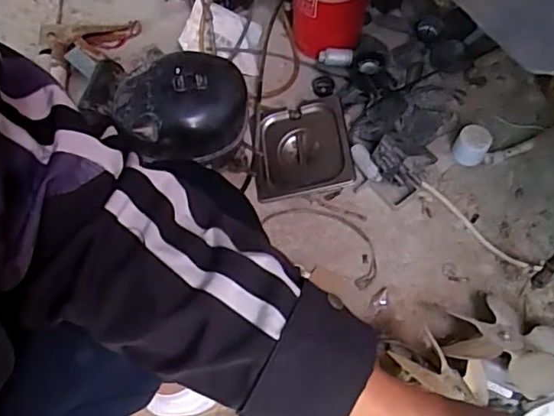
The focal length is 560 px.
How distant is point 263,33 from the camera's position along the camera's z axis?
101.7 cm

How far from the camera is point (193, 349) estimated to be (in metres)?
0.29

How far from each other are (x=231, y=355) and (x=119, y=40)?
33.93 inches

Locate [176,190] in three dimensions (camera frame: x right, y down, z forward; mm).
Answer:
(-56, -10, 316)

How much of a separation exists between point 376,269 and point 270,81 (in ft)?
1.23

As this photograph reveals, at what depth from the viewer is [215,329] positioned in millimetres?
282

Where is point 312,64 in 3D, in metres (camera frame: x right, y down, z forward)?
(0.062, -0.252, 0.990)

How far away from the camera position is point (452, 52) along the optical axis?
38.70 inches

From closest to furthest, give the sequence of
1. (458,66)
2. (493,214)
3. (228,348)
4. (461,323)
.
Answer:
(228,348), (461,323), (493,214), (458,66)

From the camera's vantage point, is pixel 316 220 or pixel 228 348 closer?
pixel 228 348

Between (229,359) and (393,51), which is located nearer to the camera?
(229,359)

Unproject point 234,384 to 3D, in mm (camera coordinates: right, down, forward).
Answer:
(-22, 91, 290)

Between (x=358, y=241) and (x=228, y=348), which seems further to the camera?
(x=358, y=241)

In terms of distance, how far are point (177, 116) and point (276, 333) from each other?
0.52 metres

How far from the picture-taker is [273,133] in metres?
0.93

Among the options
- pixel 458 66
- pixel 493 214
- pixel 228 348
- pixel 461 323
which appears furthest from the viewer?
pixel 458 66

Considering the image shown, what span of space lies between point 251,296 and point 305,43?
79.0 centimetres

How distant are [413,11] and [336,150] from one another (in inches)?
13.50

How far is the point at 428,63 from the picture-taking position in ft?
3.23

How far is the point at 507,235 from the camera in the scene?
33.59 inches

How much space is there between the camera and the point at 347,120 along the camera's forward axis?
950 millimetres

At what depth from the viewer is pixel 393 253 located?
0.84 meters

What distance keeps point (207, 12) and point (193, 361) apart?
2.616 ft
